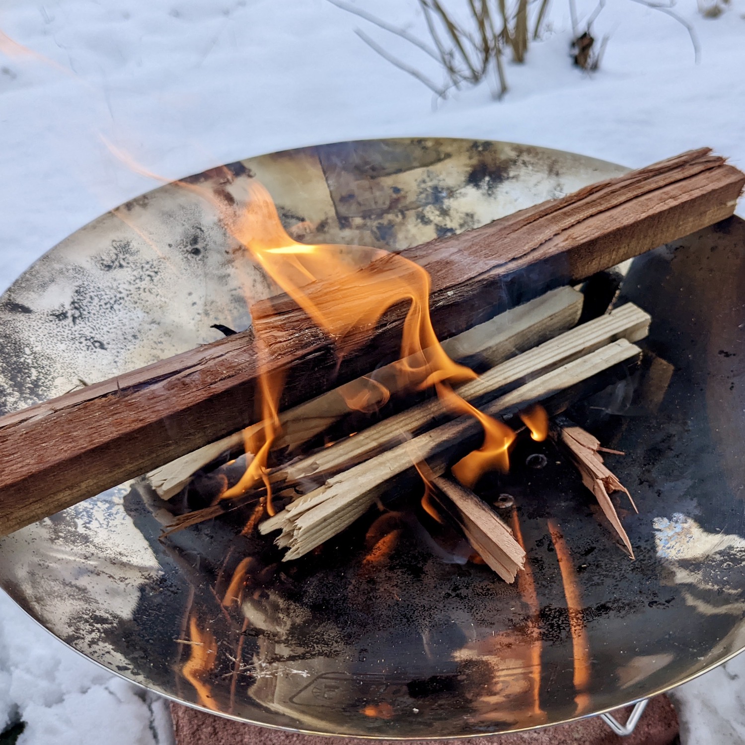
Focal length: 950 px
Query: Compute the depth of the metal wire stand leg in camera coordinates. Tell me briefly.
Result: 19.0 inches or so.
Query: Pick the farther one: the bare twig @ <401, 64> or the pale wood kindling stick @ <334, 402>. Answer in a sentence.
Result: The bare twig is farther.
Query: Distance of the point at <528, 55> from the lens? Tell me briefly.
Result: Estimated at 37.4 inches.
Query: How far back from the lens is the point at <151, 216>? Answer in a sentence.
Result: That's 22.7 inches.
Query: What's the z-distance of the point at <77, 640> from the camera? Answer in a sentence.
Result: It's 16.1 inches away.
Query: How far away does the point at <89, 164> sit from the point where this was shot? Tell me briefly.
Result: Close to 34.0 inches.
